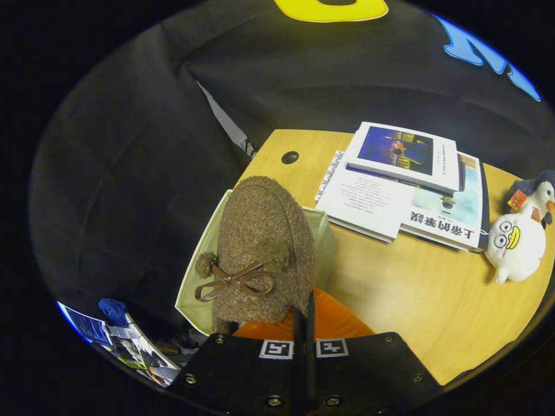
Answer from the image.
Can you measure the fuzzy brown shoe seen at (262, 249) to pixel (289, 84)?
=> 64.2 cm
Would you say the small bow seen at (232, 281) lies more than 20 cm from where the camera is?
=> no
Is the fuzzy brown shoe seen at (262, 249) less than 30 cm from the camera?
=> yes
Say the depth of pixel (420, 140).
=> 31.1 cm
Of the two, pixel (441, 200) and pixel (289, 84), which is closest to the camera?
=> pixel (441, 200)
Tell me how far into the scene pixel (411, 337) sits, measured from the camera.
=> 21.4 cm
Going by depth from the camera, is pixel (322, 220) the nearer one relative to pixel (332, 289)?
=> yes
